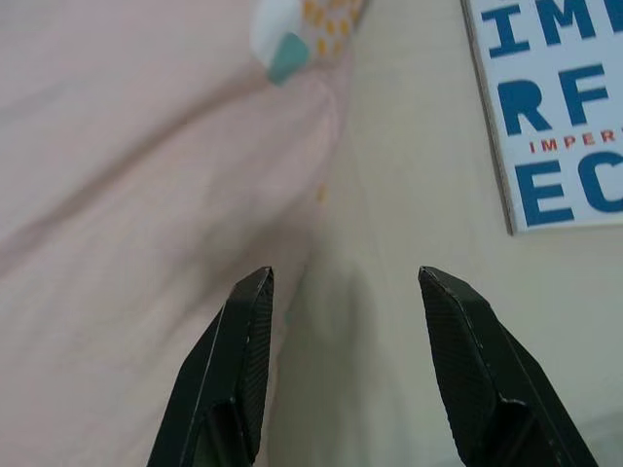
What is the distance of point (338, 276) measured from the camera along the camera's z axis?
277 millimetres

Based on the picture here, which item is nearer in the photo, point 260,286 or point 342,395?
point 260,286

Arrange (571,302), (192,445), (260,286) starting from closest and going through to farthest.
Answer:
(192,445) → (260,286) → (571,302)

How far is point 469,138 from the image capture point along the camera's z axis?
27.6cm

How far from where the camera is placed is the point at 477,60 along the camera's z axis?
0.281m

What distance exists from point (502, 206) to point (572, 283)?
2.46 inches

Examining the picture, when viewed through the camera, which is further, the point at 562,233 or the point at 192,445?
the point at 562,233

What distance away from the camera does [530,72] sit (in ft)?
0.865

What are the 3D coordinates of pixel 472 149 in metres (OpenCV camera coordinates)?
(0.112, -0.055, 0.274)

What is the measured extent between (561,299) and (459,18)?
0.217 metres

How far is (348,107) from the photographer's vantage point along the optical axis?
30.1 cm

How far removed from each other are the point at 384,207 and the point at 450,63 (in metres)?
0.121

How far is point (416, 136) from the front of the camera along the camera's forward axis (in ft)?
0.941

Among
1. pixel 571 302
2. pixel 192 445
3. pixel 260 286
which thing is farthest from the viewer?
pixel 571 302

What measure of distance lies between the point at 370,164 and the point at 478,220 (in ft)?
0.275

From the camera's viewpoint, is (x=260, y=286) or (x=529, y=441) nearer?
(x=529, y=441)

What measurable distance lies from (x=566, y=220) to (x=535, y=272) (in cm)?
3.7

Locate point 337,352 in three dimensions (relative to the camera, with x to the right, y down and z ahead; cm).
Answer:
(1.7, 8.4, 26.8)

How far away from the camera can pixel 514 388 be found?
0.068 m

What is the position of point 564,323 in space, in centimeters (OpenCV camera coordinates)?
(15.5, 5.8, 24.0)

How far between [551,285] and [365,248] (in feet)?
0.388

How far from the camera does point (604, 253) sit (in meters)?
0.242

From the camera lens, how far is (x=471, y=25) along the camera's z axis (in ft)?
0.952
